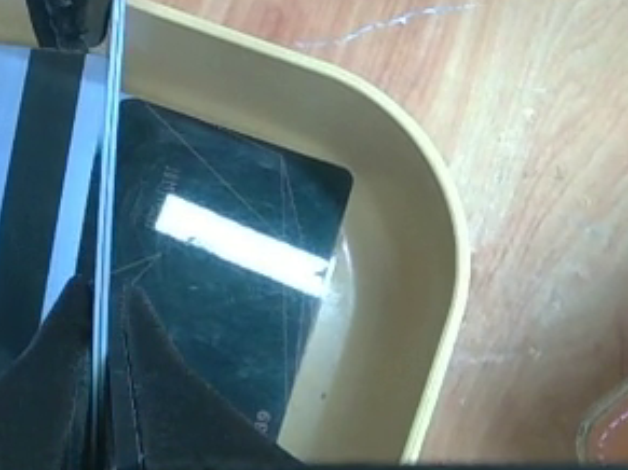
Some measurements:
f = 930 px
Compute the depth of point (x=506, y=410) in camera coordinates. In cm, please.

21.8 cm

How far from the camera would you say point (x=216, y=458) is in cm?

8.2 cm

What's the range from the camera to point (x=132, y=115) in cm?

20.4 cm

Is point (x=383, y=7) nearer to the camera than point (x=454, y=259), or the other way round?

Point (x=454, y=259)

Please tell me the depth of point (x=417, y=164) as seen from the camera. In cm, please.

18.4 cm

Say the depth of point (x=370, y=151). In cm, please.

19.7 cm

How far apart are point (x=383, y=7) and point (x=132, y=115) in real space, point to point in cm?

7.0 cm

